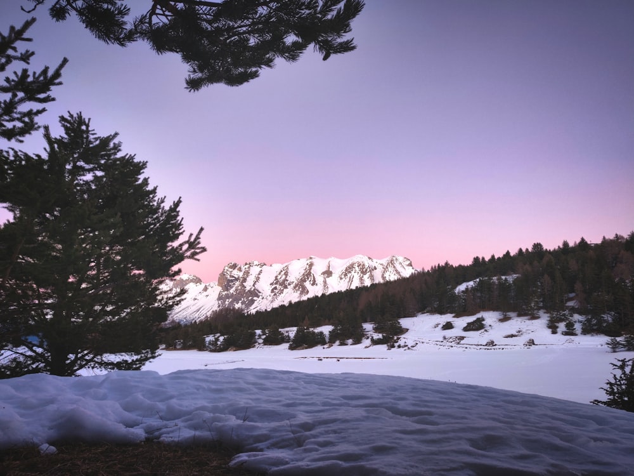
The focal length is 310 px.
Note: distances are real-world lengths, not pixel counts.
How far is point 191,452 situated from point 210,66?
176 inches

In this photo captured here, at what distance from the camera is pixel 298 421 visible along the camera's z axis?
331 centimetres

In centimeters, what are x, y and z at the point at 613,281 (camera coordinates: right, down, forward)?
(4062, 595, 4272)

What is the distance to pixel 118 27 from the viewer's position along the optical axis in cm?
373

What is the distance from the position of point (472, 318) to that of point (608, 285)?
1893 centimetres

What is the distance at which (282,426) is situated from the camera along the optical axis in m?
3.17

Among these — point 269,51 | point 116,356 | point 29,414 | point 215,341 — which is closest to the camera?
point 29,414

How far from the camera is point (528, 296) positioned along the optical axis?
5275 cm

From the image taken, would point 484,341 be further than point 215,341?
No

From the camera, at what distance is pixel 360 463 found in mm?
2279

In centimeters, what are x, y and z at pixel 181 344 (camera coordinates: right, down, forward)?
(-2497, 1961, 5722)

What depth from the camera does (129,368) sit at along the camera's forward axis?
30.4 feet

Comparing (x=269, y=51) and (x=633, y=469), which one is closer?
(x=633, y=469)

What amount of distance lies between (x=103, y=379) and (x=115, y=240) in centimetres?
518

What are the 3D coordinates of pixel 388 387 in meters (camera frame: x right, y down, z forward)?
(1.26, 2.64, 5.51)

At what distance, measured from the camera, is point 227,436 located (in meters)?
3.01

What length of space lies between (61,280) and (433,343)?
40062 mm

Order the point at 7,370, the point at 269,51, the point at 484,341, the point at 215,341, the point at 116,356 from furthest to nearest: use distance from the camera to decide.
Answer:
1. the point at 215,341
2. the point at 484,341
3. the point at 116,356
4. the point at 7,370
5. the point at 269,51

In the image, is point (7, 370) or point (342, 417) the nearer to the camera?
point (342, 417)

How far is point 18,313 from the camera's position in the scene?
385cm

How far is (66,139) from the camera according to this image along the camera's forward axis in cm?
962

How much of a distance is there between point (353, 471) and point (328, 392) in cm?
294

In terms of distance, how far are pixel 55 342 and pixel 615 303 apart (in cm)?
5238
